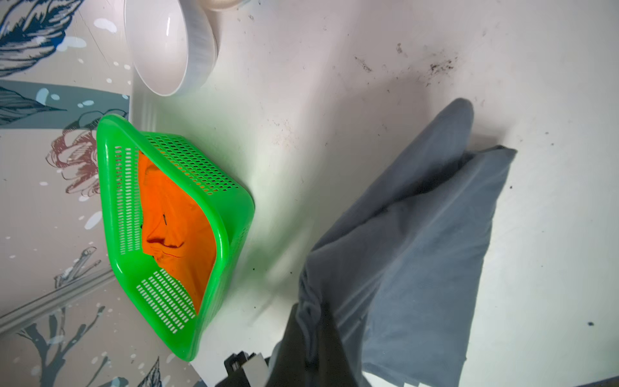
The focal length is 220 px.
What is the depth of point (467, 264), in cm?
20.0
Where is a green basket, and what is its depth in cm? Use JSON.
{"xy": [157, 294], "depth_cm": 43.9}
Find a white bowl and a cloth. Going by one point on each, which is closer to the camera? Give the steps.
White bowl: at (171, 39), depth ~ 29.4 cm
Cloth: at (177, 231), depth ~ 38.9 cm
Compare the depths: 29.4 < 38.9
Closer: white bowl
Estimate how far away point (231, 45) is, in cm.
27.7
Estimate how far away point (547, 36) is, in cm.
15.0
